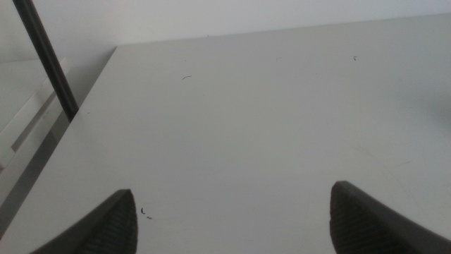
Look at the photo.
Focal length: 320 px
Tell me the along-axis distance from the gripper's tips to the dark rod near x=48, y=60.
[1] 1080 millimeters
[2] 311 millimeters
[3] 580 millimeters
[2] 311 millimeters
What side-to-side motion aligns the claw with the dark rod near x=48, y=60?
[1] 227 millimeters right
[2] 227 millimeters left
[2] 227 millimeters left
